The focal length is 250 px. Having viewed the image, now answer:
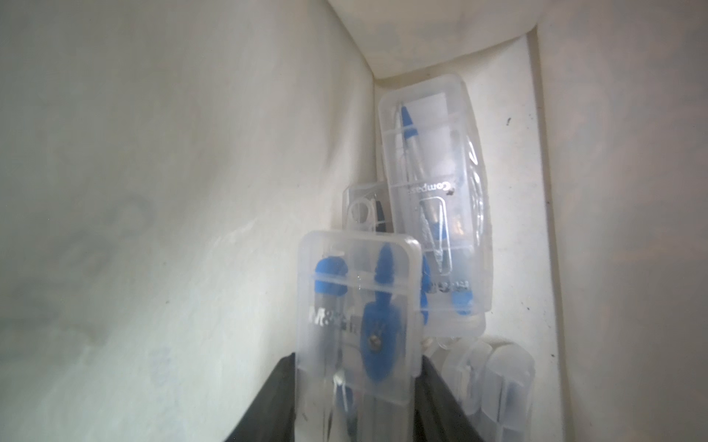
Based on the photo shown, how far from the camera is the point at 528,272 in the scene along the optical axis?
14.5cm

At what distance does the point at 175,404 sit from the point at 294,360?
0.131ft

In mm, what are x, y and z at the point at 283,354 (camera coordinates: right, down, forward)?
(-32, 58, 119)

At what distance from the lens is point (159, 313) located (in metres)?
0.077

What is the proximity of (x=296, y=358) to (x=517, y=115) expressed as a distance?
0.548ft

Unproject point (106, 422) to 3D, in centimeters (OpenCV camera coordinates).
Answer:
(-6.8, 5.1, 6.8)

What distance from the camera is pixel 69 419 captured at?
62 millimetres

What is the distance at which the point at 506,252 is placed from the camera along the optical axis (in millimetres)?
150

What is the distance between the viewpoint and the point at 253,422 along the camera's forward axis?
0.063 meters

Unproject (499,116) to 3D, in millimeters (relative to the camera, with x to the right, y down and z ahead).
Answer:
(89, -61, 149)

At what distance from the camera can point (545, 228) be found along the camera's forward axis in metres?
0.142

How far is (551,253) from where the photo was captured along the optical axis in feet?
0.462

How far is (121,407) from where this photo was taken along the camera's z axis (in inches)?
2.79

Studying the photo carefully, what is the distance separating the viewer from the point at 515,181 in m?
0.147

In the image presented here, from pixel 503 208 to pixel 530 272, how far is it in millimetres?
38

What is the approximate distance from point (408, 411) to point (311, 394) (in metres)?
0.032
